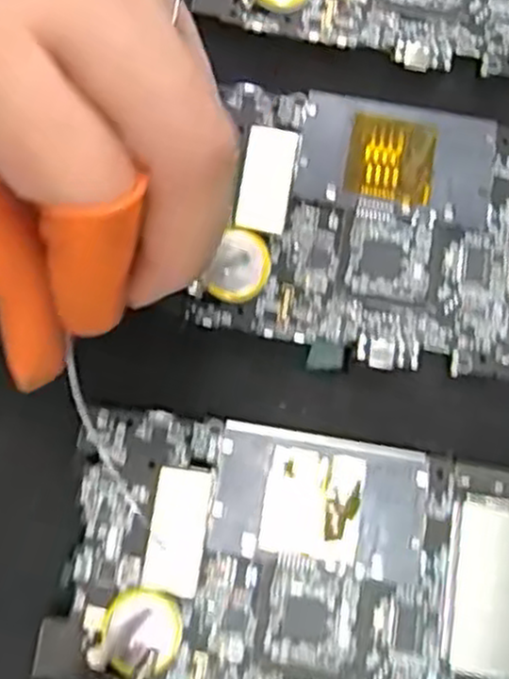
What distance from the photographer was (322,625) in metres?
0.219

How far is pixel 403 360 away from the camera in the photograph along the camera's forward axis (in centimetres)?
21.8

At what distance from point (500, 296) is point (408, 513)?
0.211 ft

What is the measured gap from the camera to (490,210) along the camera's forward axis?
21.5 centimetres

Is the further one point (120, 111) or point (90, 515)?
point (90, 515)

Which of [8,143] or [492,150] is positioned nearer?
[8,143]

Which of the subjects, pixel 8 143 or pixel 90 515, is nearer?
pixel 8 143

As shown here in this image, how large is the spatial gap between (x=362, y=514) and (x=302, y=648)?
0.037 m

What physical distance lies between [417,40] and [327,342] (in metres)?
0.095

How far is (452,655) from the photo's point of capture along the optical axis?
21.8 cm

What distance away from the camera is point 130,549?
218 mm

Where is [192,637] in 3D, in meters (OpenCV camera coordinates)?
(-0.016, 0.075, 0.219)

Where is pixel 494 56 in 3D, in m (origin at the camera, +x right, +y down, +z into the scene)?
(0.074, -0.086, 0.214)

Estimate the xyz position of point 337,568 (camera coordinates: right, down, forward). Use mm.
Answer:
(22, 58, 218)

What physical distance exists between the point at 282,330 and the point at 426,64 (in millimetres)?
91

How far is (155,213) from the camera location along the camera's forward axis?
0.458 feet

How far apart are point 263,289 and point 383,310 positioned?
0.035m

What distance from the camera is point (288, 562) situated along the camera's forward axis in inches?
8.57

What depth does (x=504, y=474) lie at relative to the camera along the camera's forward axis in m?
0.218

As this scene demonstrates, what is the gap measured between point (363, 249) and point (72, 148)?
11.0 cm

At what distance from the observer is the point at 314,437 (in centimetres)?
21.7
